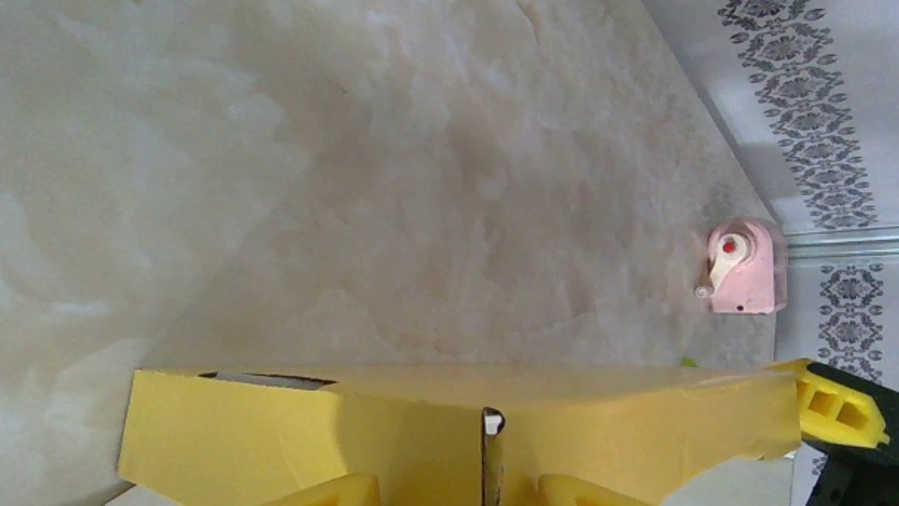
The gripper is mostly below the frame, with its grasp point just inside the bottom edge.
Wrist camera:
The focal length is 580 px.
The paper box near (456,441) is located 14 millimeters from the end effector's fingertips.
